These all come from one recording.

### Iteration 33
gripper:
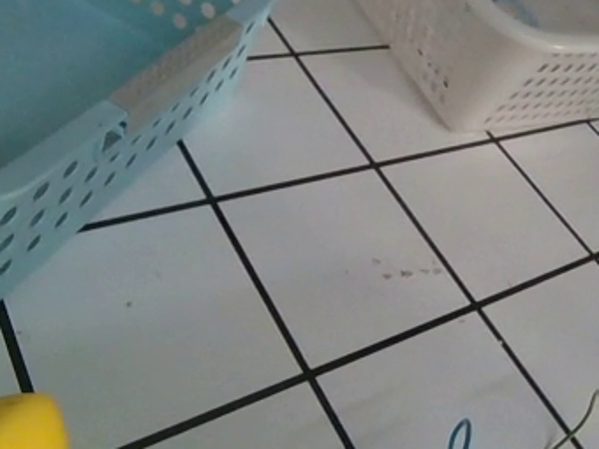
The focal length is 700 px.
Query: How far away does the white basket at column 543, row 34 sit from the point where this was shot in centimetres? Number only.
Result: 33.3
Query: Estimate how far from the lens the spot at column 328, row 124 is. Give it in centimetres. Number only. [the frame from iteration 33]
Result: 40.7

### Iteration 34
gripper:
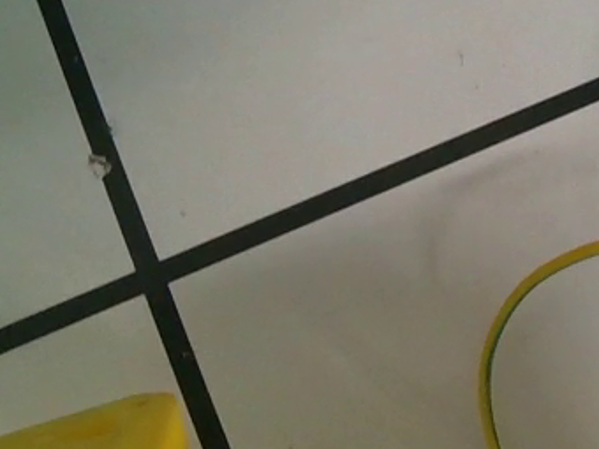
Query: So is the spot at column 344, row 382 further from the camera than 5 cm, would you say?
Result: yes
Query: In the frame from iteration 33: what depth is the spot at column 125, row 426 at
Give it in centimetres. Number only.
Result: 26.7
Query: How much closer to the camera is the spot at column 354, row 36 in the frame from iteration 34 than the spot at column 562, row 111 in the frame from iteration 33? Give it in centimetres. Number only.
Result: 32.4
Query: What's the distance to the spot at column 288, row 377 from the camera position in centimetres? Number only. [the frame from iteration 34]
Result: 11.4
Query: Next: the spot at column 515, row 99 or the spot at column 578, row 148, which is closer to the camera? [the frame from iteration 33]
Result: spot at column 515, row 99
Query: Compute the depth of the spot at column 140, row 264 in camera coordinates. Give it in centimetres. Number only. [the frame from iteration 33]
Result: 31.3
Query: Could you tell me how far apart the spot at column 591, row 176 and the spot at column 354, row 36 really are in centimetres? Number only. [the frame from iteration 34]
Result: 4.8
